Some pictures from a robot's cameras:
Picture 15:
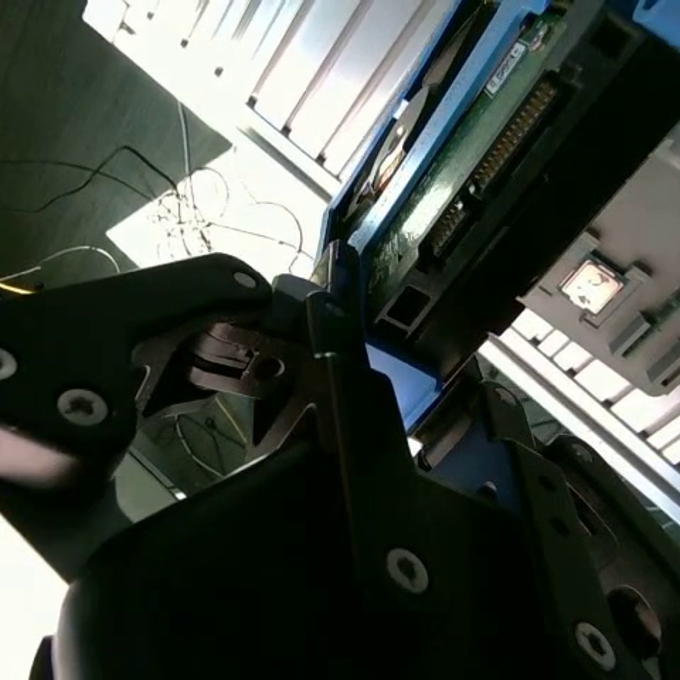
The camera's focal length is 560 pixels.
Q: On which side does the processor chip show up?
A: right
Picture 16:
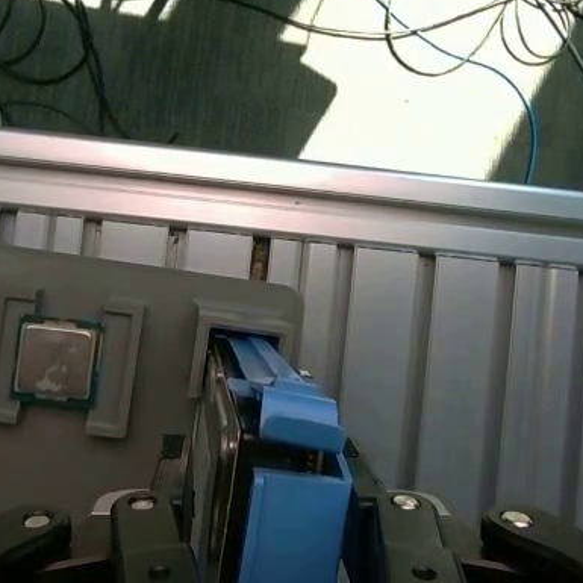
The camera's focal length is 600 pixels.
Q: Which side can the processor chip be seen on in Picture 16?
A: left
